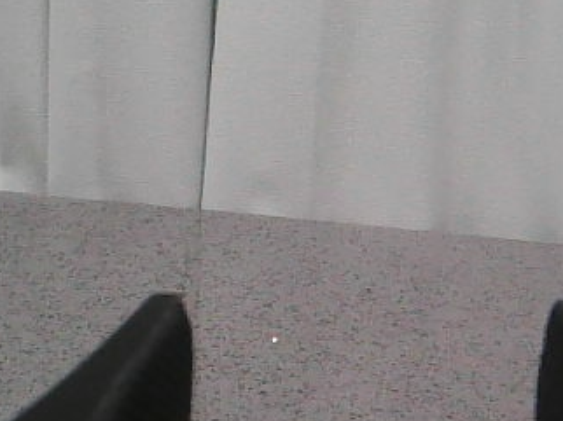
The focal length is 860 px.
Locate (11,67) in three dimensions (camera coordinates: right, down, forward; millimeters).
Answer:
(-200, -108, 661)

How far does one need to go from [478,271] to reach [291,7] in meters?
0.227

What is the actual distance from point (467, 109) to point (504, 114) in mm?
29

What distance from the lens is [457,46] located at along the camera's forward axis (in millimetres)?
624

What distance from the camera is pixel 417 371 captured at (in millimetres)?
463

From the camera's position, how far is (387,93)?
62.6cm

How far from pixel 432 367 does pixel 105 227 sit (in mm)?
275

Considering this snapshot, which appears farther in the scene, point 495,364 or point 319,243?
point 319,243

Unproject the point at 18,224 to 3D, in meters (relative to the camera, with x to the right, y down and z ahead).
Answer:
(-0.183, 0.008, 0.636)

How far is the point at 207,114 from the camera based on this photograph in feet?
2.129

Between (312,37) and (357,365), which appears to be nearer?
(357,365)

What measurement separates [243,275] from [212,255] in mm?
37

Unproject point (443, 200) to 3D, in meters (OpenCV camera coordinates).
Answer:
(0.125, -0.007, 0.661)

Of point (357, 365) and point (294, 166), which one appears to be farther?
point (294, 166)

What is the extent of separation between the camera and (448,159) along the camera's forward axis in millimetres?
652

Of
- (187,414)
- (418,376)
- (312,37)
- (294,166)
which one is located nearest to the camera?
(187,414)

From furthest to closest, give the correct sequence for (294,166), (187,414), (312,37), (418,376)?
(294,166)
(312,37)
(418,376)
(187,414)

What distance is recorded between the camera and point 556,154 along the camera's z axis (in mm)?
635

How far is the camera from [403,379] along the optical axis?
0.453 metres

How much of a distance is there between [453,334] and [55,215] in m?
0.311

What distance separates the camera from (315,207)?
66.2cm

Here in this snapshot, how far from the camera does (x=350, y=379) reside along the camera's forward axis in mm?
452

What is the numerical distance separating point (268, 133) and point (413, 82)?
0.114 metres
